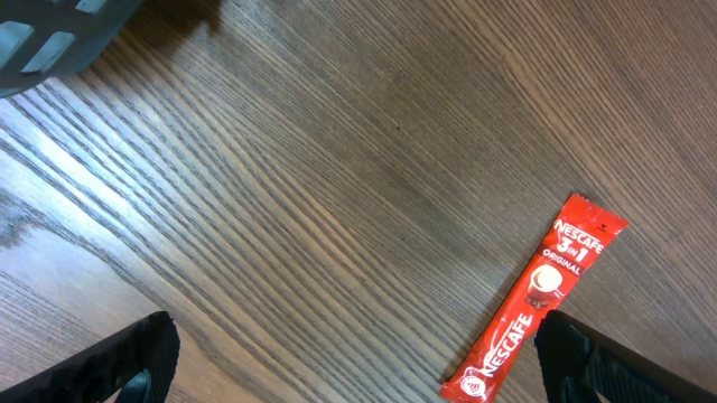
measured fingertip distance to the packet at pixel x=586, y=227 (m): 0.18
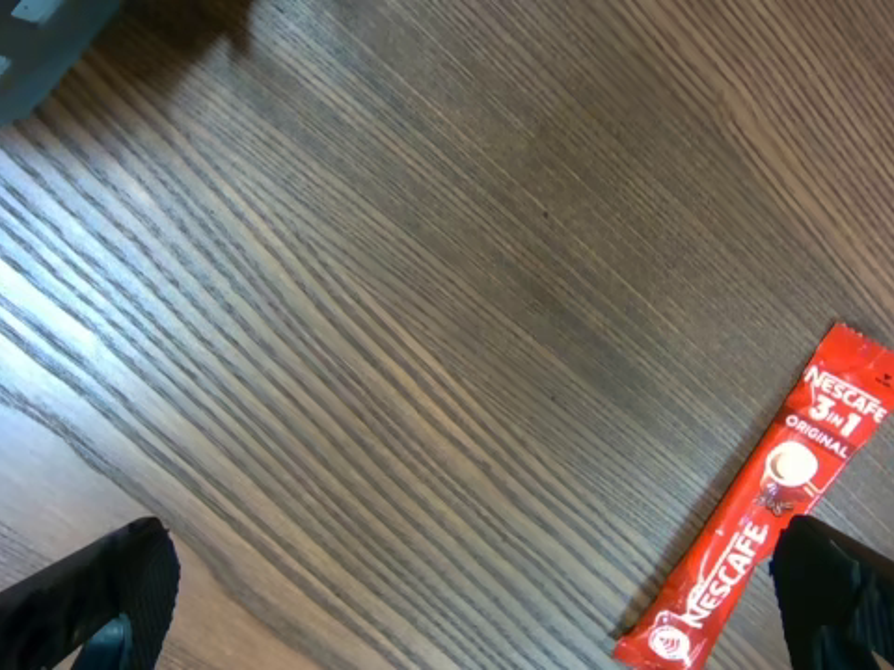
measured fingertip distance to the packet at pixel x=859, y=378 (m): 0.18
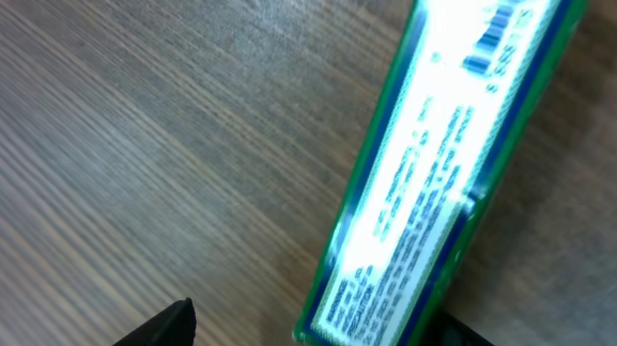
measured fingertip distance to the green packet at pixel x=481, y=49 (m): 0.08
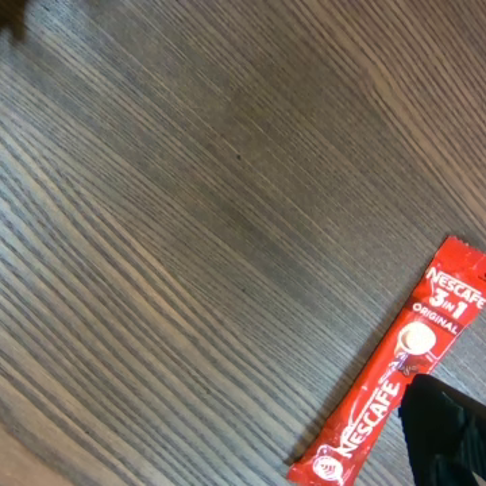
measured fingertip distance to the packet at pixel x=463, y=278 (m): 0.18
